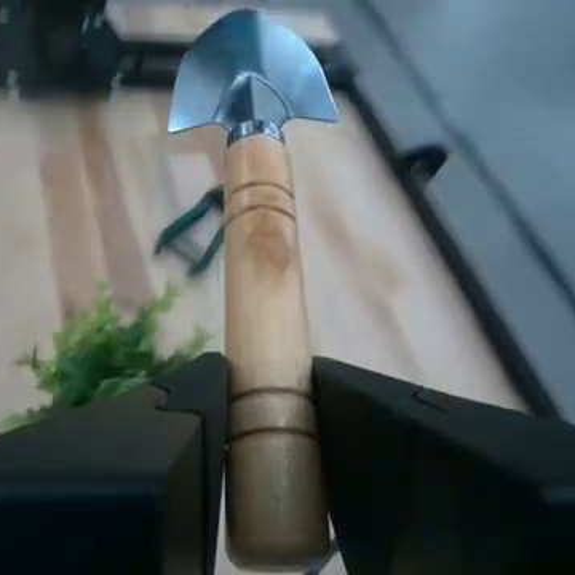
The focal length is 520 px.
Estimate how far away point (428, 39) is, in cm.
275.8
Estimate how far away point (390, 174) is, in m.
0.629
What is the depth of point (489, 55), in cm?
283.6
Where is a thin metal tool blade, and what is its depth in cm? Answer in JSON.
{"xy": [248, 74], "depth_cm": 14.1}
